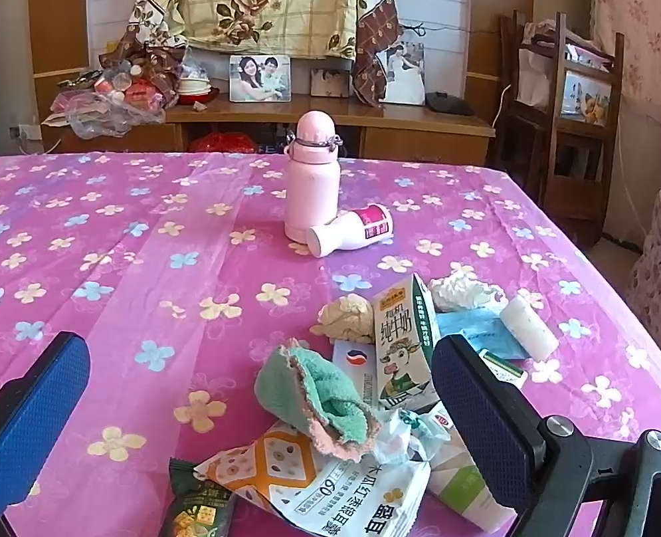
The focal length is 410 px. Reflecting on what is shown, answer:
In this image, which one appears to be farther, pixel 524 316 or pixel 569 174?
pixel 569 174

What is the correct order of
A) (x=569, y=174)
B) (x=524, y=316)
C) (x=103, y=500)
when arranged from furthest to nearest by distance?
(x=569, y=174)
(x=524, y=316)
(x=103, y=500)

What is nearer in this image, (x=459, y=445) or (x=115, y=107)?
(x=459, y=445)

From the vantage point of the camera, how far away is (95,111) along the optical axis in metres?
1.224

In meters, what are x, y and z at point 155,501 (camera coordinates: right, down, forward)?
(-0.110, 0.163, 0.228)

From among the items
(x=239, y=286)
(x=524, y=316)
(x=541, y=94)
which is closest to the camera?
(x=524, y=316)

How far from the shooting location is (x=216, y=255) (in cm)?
49.8

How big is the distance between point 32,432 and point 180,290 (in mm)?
378

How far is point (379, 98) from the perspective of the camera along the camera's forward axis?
1615 millimetres

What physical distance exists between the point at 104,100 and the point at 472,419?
1562 millimetres

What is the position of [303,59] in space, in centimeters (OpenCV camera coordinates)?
(-9.4, -89.8, 160.2)

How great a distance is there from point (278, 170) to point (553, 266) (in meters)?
0.526

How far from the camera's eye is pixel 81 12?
1334 millimetres

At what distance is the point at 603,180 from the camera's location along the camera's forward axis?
4.671ft

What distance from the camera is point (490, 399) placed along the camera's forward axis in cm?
8.8

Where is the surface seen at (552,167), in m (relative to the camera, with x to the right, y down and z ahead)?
(0.877, -0.357, 1.386)

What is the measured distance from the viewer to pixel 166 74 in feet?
4.493

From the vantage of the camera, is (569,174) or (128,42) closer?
(128,42)

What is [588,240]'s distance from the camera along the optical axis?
1.521 meters

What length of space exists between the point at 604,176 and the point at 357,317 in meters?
1.623

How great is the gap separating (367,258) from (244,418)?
277 mm

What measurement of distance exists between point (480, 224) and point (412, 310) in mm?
359

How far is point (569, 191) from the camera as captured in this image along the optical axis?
1419 millimetres
